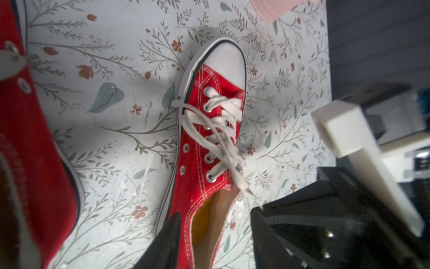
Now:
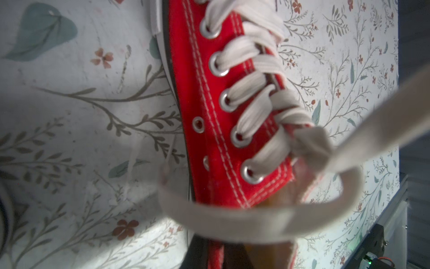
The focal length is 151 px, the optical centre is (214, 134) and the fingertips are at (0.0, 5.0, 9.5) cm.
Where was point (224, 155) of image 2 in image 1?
[198, 166]
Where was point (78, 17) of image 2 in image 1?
[126, 88]
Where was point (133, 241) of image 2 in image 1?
[144, 220]
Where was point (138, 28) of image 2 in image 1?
[156, 92]
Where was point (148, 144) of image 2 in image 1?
[157, 159]
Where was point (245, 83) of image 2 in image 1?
[216, 135]
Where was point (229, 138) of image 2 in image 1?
[203, 158]
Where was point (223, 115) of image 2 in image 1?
[202, 147]
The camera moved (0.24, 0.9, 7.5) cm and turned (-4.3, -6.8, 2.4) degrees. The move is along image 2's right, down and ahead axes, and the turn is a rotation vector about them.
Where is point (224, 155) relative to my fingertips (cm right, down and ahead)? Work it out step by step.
Same point in image 1: (198, 166)
Lens distortion: small
With the camera's turn undone = (198, 166) rotated by (4.3, 6.8, -2.4) degrees = (217, 154)
Parallax in x = 217 - 224 = -7 px, too small to triangulate
Estimated depth ~ 7.8 cm
Right of the camera = (x - centre x) * depth / focal length = (224 - 214) * 7.8 / 151 = 0.5 cm
Down from the camera = (y - centre y) * depth / focal length = (155 - 134) * 7.8 / 151 = 1.1 cm
Offset = (right, down, depth) - fingertips = (0.5, 1.1, 7.8) - (0.0, 5.0, 9.5) = (0.5, -3.9, -1.7) cm
Between the fingers? no
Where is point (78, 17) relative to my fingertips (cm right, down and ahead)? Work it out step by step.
Same point in image 1: (126, 88)
Lens distortion: small
With the camera's turn undone = (126, 88) rotated by (4.3, 6.8, -2.4) degrees = (145, 82)
Parallax in x = 145 - 78 = 67 px
Pixels from centre = 145 - 214 = -69 px
Depth = (focal length * move right - pixels from centre * move ahead) / parallax = (151 * 0.24 - (-69) * 7.5) / 67 = (36.24 - (-517.5)) / 67 = 553.74 / 67 = 8.3 cm
Right of the camera ~ -7.4 cm
Down from the camera ~ -6.0 cm
Offset = (right, down, depth) - fingertips = (-7.4, -6.0, 8.3) - (0.0, 5.0, 9.5) = (-7.4, -11.0, -1.2) cm
Between the fingers? no
